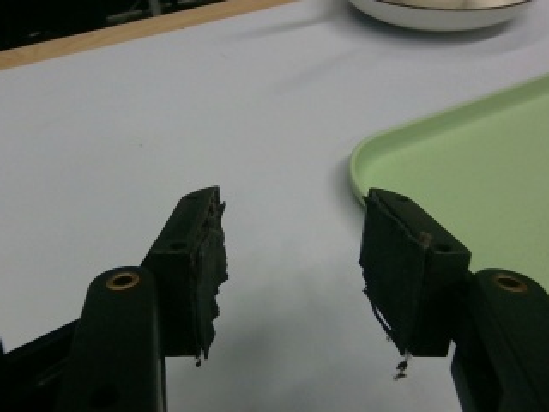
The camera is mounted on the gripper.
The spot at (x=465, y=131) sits 9.2 inches from the camera.
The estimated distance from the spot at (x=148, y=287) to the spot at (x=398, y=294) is 2.1 inches.
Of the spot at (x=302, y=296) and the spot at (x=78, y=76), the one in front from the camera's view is the spot at (x=302, y=296).
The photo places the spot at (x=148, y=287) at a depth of 2.7 inches.
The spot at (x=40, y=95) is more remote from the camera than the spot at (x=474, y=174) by 2.9 inches.
